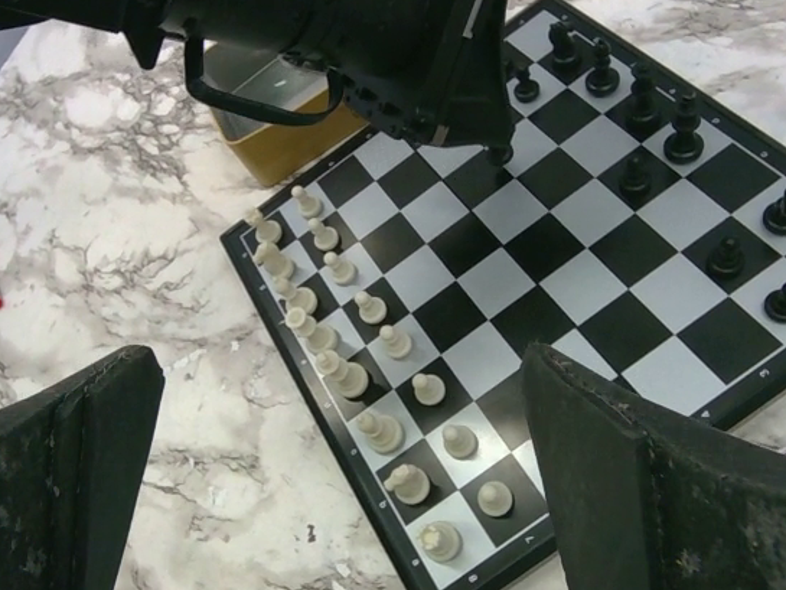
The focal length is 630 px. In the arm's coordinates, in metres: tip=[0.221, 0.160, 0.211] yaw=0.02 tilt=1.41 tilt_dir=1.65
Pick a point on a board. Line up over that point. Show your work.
Board: at (511, 254)
Going straight down, the gripper lands at: (487, 496)
Gap right in the picture: about 0.027 m
Gap up in the picture: about 0.127 m
Picture right, in the arm's axes = (cos(yaw), sin(yaw)) = (cos(0.02), sin(0.02)) = (1.000, 0.020)
Picture up, in the arm's axes = (-sin(yaw), cos(yaw)) = (-0.020, 1.000)
Move = gap right * picture right + gap up * picture up = 0.027 * (1.000, 0.020) + 0.127 * (-0.020, 1.000) = (0.024, 0.128) m
Goal = tip + move = (0.221, 0.160) + (0.024, 0.128) = (0.245, 0.288) m
Length of the move = sqrt(0.024^2 + 0.128^2) = 0.130 m
Lined up before the move (within 0.02 m)? 0.130 >= 0.02, so no
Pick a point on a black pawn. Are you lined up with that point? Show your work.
Black pawn: at (685, 144)
Going straight down, the gripper lands at: (487, 496)
Gap right in the picture: about 0.125 m
Gap up in the picture: about 0.168 m
Picture right, in the arm's axes = (cos(yaw), sin(yaw)) = (cos(0.02), sin(0.02)) = (1.000, 0.020)
Picture up, in the arm's axes = (-sin(yaw), cos(yaw)) = (-0.020, 1.000)
Move = gap right * picture right + gap up * picture up = 0.125 * (1.000, 0.020) + 0.168 * (-0.020, 1.000) = (0.122, 0.171) m
Goal = tip + move = (0.221, 0.160) + (0.122, 0.171) = (0.343, 0.331) m
Length of the move = sqrt(0.122^2 + 0.171^2) = 0.210 m
Lined up (within 0.02 m)? 0.210 >= 0.02, so no
